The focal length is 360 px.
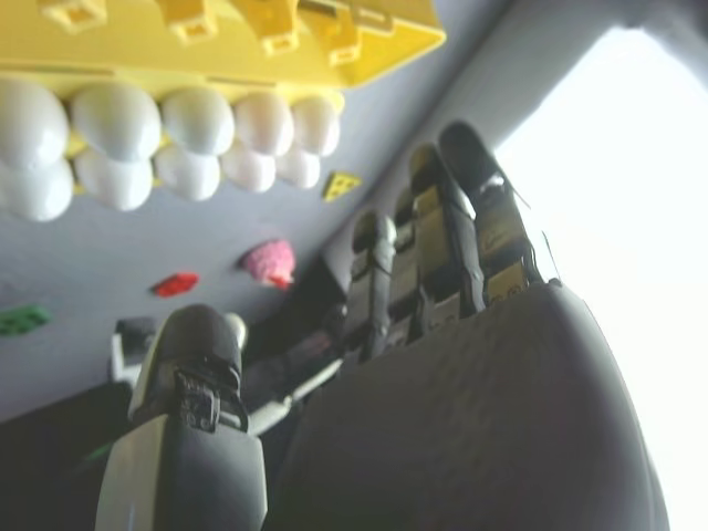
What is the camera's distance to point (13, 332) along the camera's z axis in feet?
1.219

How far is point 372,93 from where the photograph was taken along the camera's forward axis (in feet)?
1.155

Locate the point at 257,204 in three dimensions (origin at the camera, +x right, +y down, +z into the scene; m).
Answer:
(-0.139, -0.089, 0.417)

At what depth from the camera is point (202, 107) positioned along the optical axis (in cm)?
21.3

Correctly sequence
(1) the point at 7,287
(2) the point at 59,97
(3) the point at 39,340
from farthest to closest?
(3) the point at 39,340 → (1) the point at 7,287 → (2) the point at 59,97

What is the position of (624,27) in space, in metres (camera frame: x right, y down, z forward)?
(0.216, -0.224, 0.313)

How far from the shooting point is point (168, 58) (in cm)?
19.2

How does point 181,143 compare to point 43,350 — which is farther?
point 43,350

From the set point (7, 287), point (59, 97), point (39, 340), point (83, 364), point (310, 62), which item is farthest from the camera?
point (83, 364)

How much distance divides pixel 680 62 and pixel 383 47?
0.260 meters

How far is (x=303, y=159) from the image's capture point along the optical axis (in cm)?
30.1

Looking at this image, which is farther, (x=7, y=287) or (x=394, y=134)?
(x=394, y=134)

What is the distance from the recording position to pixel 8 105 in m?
0.156

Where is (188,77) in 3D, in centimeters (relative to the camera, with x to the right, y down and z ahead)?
(-10.8, -11.6, 20.6)

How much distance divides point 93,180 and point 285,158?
0.131 meters

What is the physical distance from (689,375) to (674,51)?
0.313 meters

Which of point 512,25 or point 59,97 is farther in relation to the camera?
point 512,25

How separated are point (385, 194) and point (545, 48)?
256 mm

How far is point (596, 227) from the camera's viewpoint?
0.386m

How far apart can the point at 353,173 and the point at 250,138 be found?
0.767ft

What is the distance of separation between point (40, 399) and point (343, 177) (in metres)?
0.601

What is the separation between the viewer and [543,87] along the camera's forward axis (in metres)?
0.363

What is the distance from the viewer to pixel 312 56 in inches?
9.72
